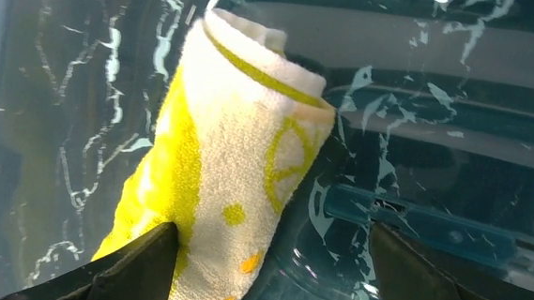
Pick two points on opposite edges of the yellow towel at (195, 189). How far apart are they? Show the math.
True span ≈ 6.1 cm
Endpoints: (138, 166), (276, 224)
Span in the image = sqrt((276 - 138)^2 + (224 - 166)^2) = 150 px
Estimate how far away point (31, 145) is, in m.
0.232
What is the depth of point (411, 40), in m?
0.149
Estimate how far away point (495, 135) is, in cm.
14.2
